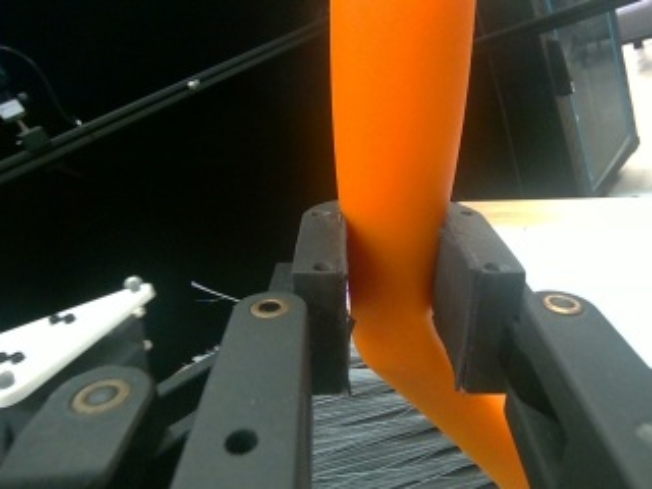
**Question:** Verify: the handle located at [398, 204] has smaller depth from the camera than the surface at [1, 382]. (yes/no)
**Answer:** Yes.

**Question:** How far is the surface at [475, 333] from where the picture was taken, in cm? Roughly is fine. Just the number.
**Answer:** 8

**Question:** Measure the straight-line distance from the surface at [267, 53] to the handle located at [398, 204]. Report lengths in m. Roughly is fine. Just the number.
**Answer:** 1.24

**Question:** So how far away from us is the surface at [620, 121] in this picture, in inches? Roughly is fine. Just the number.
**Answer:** 71

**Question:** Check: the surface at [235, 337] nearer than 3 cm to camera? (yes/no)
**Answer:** No.

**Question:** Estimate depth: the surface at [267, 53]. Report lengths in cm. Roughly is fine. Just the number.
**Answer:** 121

